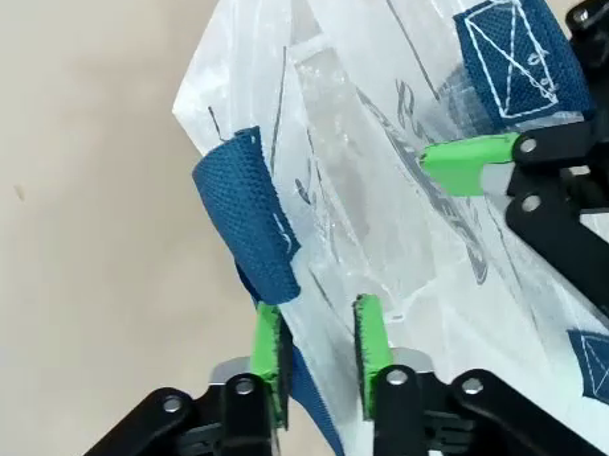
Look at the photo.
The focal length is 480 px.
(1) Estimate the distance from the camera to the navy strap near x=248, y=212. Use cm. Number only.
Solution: 12
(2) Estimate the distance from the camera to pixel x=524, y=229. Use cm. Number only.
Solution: 11
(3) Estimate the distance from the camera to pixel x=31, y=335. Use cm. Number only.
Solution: 37
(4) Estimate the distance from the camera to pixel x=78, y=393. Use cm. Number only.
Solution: 40
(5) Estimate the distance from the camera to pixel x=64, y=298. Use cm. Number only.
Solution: 37
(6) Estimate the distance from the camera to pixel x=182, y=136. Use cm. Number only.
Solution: 36
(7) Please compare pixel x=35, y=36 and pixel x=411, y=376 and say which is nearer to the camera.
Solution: pixel x=411, y=376
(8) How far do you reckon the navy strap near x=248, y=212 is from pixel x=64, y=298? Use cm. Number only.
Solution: 32
